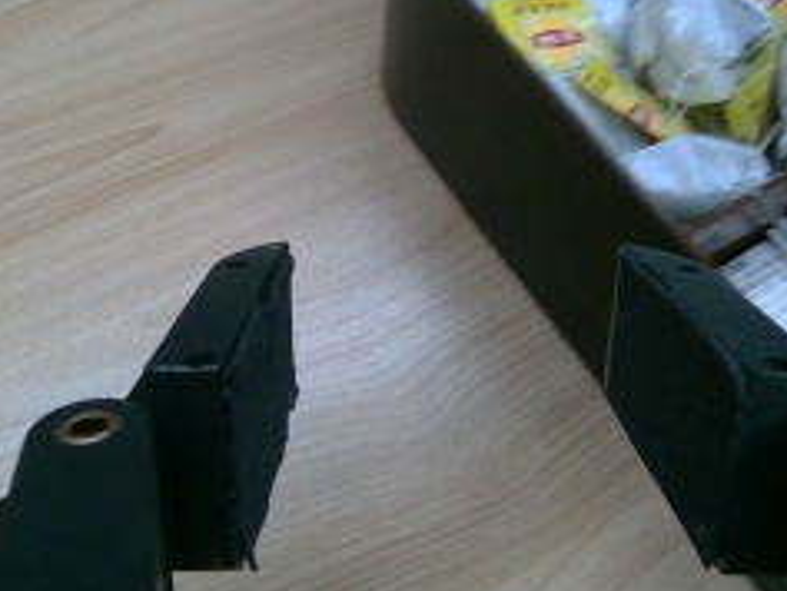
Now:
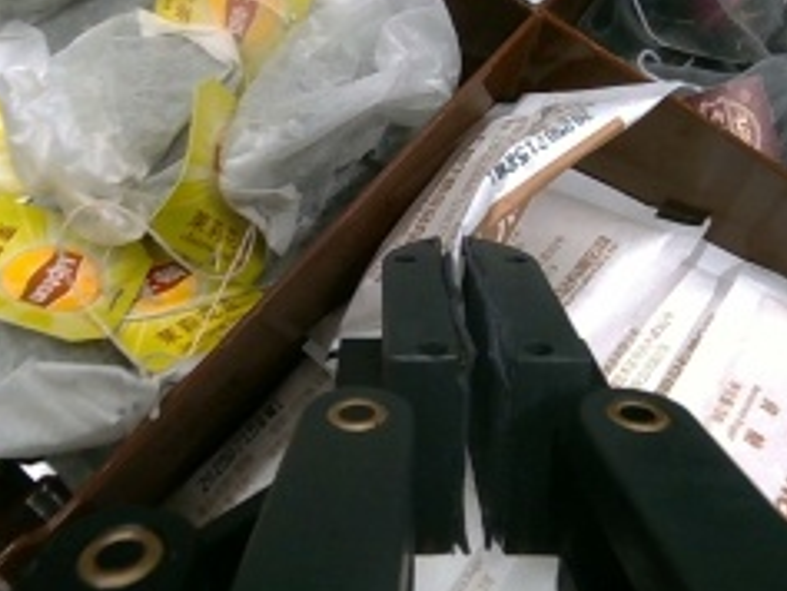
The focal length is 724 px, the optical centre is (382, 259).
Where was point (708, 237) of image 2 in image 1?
out of view
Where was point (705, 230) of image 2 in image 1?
out of view
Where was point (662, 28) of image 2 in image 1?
out of view
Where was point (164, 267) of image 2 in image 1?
hidden
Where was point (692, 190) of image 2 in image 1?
out of view
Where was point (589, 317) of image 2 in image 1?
out of view
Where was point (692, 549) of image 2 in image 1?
on the gripper
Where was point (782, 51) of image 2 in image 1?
out of view
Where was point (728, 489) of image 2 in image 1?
on the gripper
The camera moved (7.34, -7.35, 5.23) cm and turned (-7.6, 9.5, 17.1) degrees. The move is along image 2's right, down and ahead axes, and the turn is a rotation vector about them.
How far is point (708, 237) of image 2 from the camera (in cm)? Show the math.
Match in image 1: out of view, so can't triangulate
Depth by eye: about 14.9 cm
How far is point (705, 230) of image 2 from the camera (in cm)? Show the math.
Match in image 1: out of view, so can't triangulate
Depth by eye: about 14.7 cm
